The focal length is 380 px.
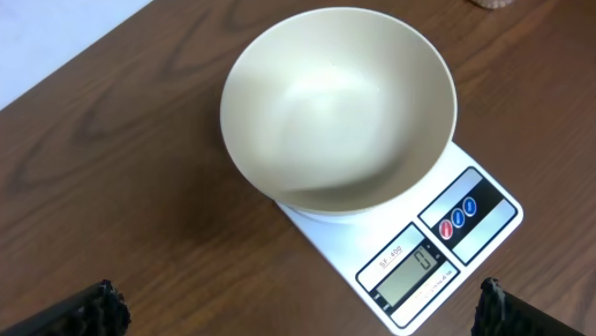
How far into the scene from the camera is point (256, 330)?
0.314 metres

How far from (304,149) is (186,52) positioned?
0.210 meters

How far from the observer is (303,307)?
0.317m

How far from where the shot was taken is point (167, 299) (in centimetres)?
33.3

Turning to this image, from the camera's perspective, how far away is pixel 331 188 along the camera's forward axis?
0.313 meters

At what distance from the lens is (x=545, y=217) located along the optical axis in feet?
1.050

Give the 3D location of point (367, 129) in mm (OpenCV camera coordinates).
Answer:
(60, -33, 326)

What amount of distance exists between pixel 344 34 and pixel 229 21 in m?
0.188

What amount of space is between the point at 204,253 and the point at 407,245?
18.1cm

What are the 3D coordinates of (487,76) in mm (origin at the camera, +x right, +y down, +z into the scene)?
(192, -92, 377)

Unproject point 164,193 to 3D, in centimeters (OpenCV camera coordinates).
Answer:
(-13.2, 2.5, 37.2)

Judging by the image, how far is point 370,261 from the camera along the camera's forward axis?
305 mm

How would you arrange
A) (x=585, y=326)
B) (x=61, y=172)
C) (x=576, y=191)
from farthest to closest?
(x=61, y=172) > (x=576, y=191) > (x=585, y=326)

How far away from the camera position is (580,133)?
1.130 ft

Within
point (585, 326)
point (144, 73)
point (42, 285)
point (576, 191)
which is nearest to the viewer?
point (585, 326)

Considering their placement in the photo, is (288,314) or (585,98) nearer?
(288,314)

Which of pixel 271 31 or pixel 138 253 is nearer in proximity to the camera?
pixel 271 31

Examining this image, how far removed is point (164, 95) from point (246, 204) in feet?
0.533

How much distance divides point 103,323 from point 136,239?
0.291 m

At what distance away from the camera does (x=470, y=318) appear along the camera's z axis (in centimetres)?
29.8

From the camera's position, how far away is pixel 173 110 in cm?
40.8

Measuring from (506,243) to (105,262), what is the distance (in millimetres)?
364
